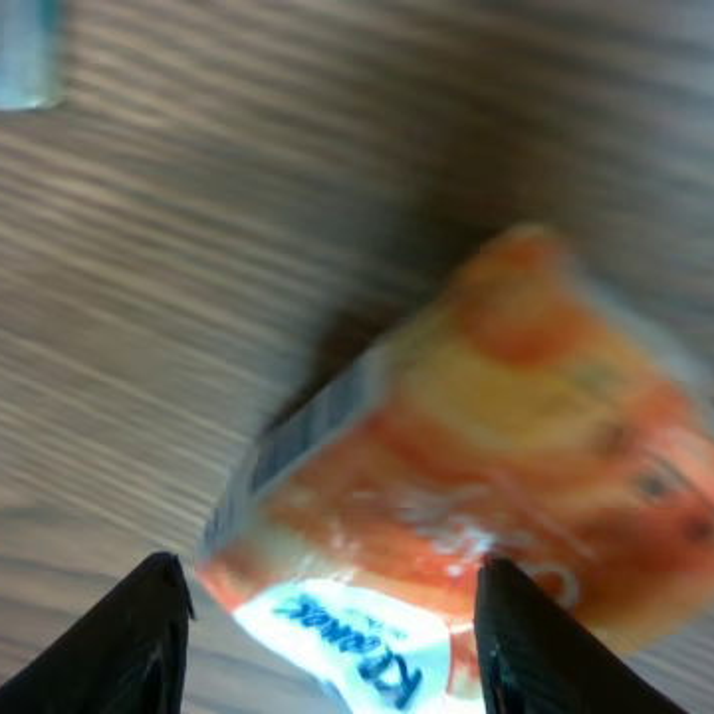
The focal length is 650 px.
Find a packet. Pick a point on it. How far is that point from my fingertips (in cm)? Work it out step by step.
Where the fingertips would meet: at (345, 590), depth ≈ 9.5 cm
Packet: at (514, 437), depth ≈ 8.7 cm
Forward = object depth − fingertip depth = 8.7 − 9.5 = -0.8 cm
Right of the fingertips ≈ 2.3 cm
Down from the fingertips ≈ -2.4 cm
Straight-line distance = √(forward² + right² + down²) = √((-0.8)² + 2.3² + (-2.4)²) = 3.4 cm
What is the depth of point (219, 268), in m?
0.12
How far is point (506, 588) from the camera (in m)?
0.08
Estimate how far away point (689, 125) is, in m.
0.09
